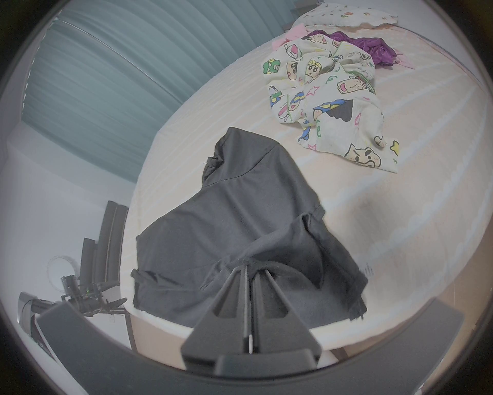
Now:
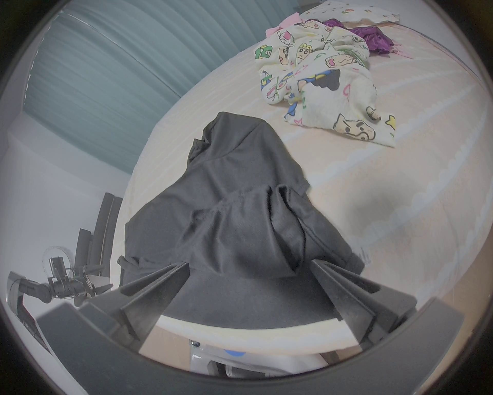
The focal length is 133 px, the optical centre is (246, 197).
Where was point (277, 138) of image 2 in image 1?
[293, 163]
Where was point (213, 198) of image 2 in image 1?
[233, 218]
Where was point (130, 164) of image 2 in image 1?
[131, 172]
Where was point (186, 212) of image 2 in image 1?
[205, 230]
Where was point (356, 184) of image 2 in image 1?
[363, 208]
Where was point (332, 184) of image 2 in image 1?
[343, 209]
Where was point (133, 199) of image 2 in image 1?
[142, 211]
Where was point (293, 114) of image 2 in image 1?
[306, 139]
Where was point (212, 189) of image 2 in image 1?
[232, 210]
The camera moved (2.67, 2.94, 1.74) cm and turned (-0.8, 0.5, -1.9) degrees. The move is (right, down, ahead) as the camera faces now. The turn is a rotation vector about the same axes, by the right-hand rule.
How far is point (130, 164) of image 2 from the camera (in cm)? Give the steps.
Match in image 1: (131, 172)
Lens distortion: too large to triangulate
Depth ≈ 176.2 cm
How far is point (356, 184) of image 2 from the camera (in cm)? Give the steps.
Match in image 1: (363, 208)
Lens distortion: too large to triangulate
Depth ≈ 10.9 cm
